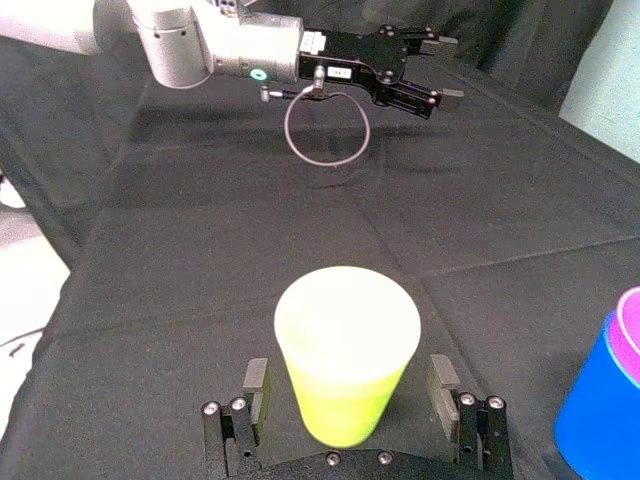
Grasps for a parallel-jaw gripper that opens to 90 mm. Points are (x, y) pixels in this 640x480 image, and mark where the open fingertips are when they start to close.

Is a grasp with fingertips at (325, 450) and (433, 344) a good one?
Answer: Yes

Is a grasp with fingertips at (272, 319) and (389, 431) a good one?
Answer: Yes

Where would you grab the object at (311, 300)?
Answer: [[256, 344], [433, 362]]

